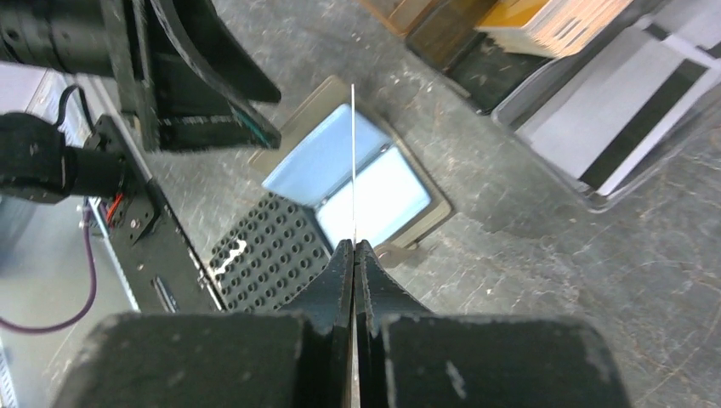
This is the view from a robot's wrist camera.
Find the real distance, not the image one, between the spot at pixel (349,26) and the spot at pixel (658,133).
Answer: ~10.2 inches
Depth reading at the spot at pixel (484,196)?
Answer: ~10.9 inches
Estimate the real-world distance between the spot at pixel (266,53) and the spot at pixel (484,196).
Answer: ~10.8 inches
